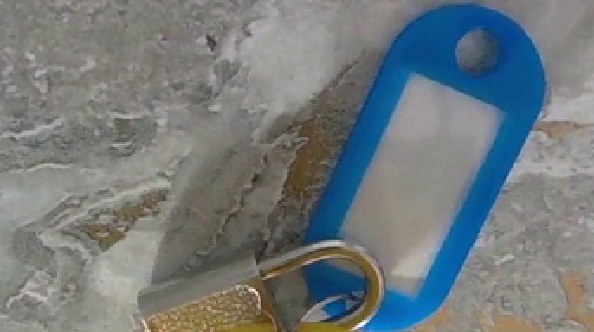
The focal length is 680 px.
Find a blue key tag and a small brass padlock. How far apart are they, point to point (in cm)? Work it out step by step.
Blue key tag: at (444, 123), depth ≈ 9.6 cm
Small brass padlock: at (186, 310), depth ≈ 9.6 cm
Difference across the image ≈ 4.5 cm
Depth difference = 9.6 - 9.6 = 0.0 cm
Distance = sqrt(difference across the image^2 + depth difference^2) = sqrt(4.5^2 + 0.0^2) = 4.5 cm
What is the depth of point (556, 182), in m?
0.099
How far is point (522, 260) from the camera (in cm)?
10.2
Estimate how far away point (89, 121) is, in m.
0.093
